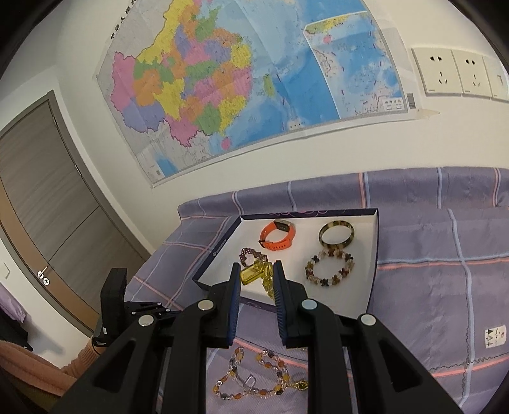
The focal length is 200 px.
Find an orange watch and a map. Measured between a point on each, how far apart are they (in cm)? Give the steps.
Orange watch: pixel (282, 224), depth ≈ 37.0 cm
Map: pixel (198, 81), depth ≈ 35.5 cm
Difference in the image plane ≈ 37.8 cm
Depth difference = 37.0 - 35.5 = 1.5 cm
Straight-line distance = √(difference in the image plane² + depth difference²) = √(37.8² + 1.5²) = 37.8 cm
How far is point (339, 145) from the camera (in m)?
0.333
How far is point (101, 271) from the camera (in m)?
1.100
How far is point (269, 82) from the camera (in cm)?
30.4
